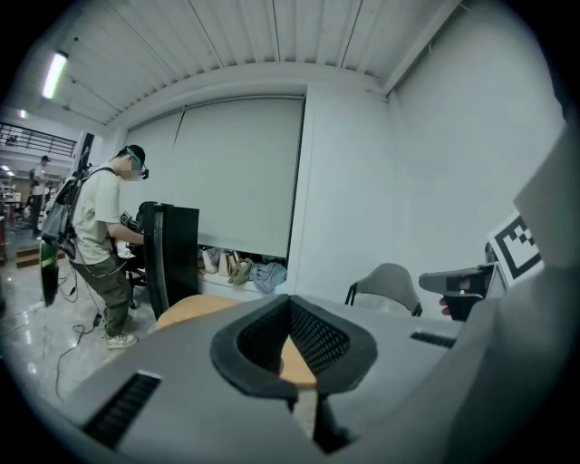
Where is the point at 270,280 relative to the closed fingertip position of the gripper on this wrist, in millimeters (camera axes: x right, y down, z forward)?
(-199, 445, 1155)

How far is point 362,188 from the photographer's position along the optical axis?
121.7cm

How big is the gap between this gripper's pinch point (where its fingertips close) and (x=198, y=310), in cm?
89.0

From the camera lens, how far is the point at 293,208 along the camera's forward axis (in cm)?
138.7

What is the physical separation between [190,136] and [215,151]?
531 mm

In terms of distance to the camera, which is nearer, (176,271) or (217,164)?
(176,271)

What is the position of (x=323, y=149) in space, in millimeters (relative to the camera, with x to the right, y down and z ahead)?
(327, -769, 1212)

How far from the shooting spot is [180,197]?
143.9cm

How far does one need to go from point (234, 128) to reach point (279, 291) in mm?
1928

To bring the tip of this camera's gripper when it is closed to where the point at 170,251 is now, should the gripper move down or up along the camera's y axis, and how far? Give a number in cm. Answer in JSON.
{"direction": "down", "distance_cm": 11.9}

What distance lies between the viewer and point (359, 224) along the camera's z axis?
1236 millimetres

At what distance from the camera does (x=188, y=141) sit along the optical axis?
1390 mm

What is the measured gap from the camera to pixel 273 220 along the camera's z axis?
1.44m

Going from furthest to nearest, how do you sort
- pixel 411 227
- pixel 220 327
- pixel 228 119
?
pixel 228 119, pixel 411 227, pixel 220 327

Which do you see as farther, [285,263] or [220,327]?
[285,263]

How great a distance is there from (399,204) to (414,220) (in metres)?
0.27

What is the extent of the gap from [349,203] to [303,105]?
135.6 cm

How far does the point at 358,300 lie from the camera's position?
1274mm

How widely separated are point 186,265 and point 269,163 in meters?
1.29

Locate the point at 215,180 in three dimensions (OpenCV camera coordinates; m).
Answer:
(-0.866, -0.554, 1.422)

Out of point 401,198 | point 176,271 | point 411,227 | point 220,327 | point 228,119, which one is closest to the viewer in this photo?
point 220,327

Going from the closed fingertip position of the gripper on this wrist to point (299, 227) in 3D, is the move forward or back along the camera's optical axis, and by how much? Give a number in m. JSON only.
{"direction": "forward", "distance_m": 1.135}

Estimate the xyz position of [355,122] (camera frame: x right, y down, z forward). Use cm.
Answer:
(70.6, -115.0, 118.6)

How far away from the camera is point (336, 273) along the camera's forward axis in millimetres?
1265

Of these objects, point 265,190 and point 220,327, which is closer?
point 220,327

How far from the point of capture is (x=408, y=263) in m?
1.01

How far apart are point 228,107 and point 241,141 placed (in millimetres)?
638
